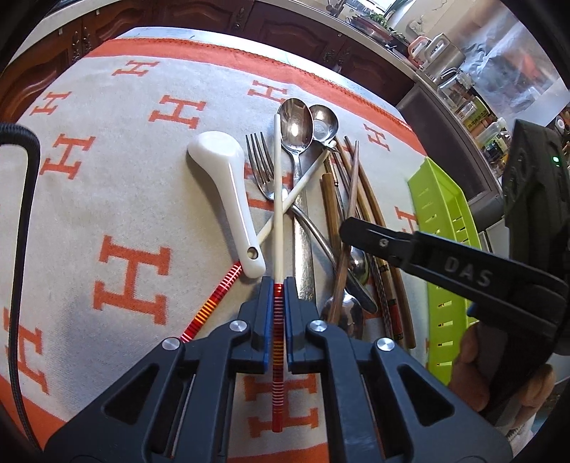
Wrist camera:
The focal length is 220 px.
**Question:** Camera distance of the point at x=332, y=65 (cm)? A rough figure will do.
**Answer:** 69 cm.

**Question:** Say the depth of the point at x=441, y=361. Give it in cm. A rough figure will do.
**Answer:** 13 cm.

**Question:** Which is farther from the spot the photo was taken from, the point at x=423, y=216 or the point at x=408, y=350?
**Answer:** The point at x=423, y=216.

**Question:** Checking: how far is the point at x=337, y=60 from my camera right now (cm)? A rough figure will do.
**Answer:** 67 cm.

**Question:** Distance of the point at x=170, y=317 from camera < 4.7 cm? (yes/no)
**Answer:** No.

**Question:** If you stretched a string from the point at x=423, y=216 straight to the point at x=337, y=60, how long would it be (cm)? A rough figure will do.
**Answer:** 78 cm.

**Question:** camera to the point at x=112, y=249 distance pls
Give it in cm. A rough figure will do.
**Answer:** 10 cm.

